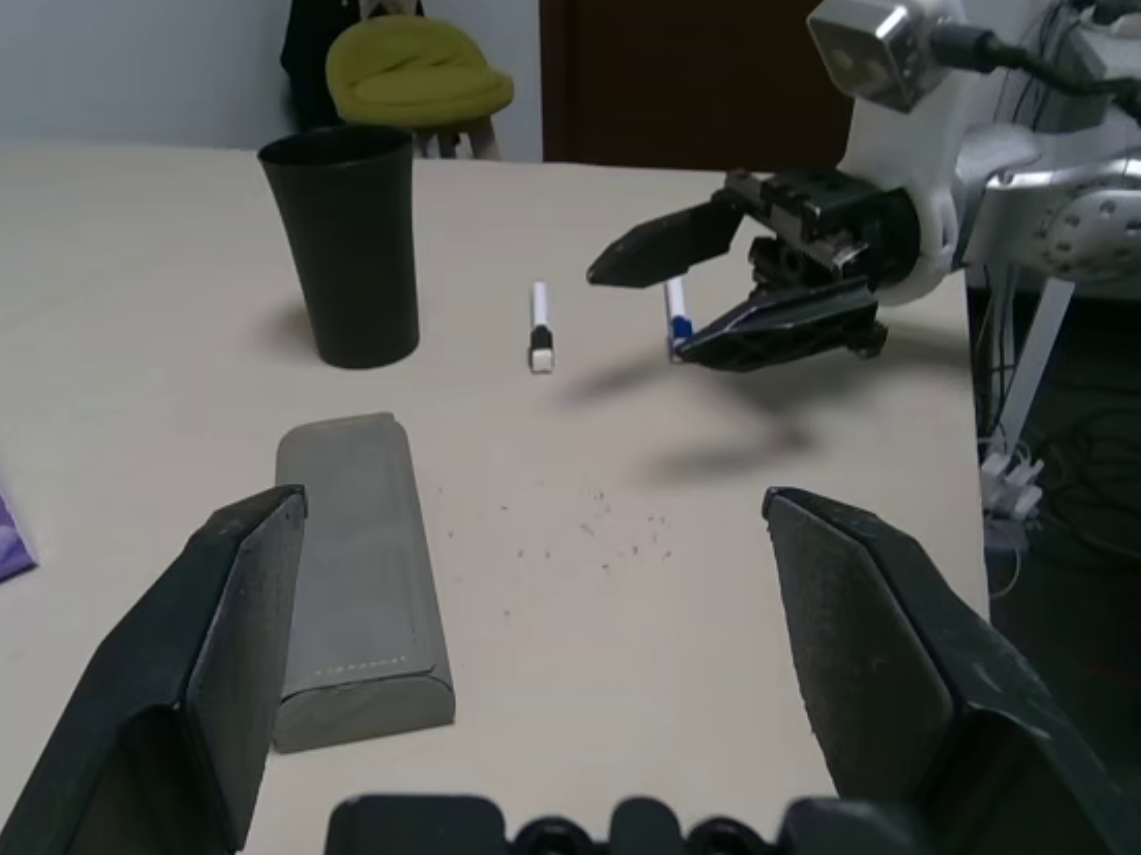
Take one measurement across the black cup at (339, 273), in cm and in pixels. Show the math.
True size ≈ 13.2 cm
Edge pixels: (336, 129), (342, 367)
Size in the image = sqrt((342 - 336)^2 + (367 - 129)^2) = 238 px
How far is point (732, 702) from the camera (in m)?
0.257
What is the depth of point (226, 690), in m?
0.089
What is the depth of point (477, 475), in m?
0.369
